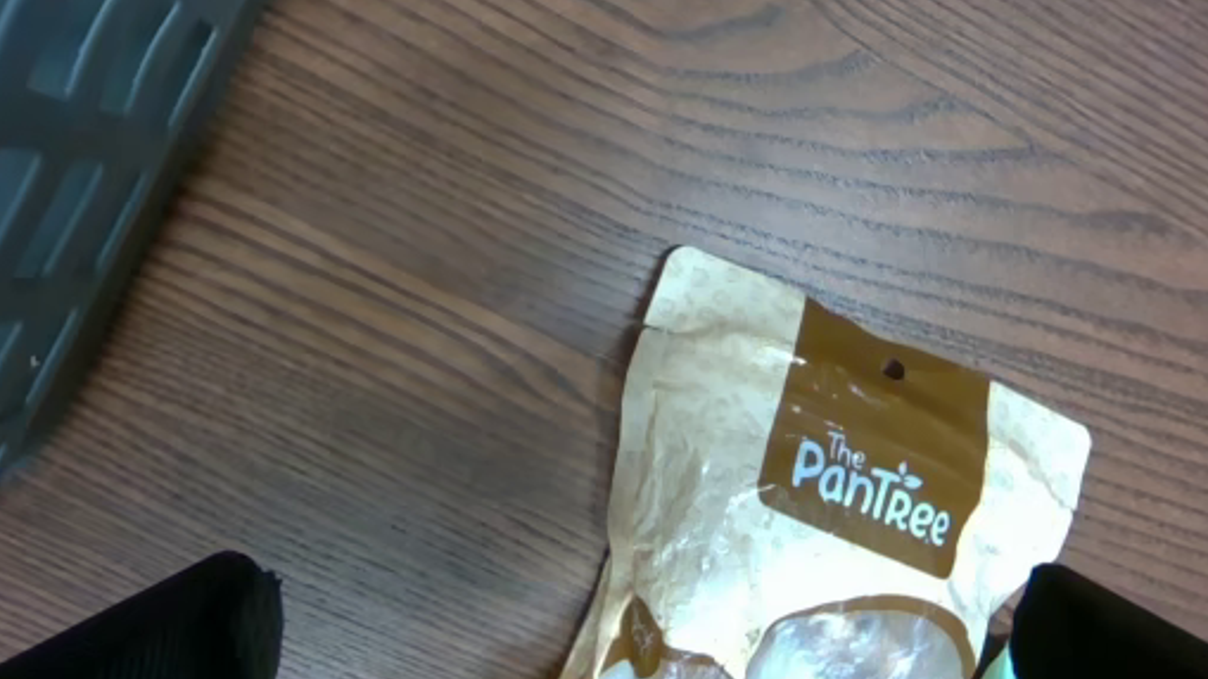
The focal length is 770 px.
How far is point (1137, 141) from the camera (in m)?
0.25
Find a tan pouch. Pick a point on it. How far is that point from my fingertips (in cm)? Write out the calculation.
Where the fingertips would meet: pixel (627, 600), depth ~ 9.5 cm
Tan pouch: pixel (848, 483), depth ~ 21.6 cm
Forward = object depth - fingertip depth = 21.6 - 9.5 = 12.1 cm
Right of the fingertips ~ 6.1 cm
Down from the fingertips ~ 1.0 cm
Total distance = sqrt(forward**2 + right**2 + down**2) = sqrt(12.1**2 + 6.1**2 + 1.0**2) = 13.6 cm
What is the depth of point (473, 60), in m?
0.23
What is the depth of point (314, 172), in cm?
22.4
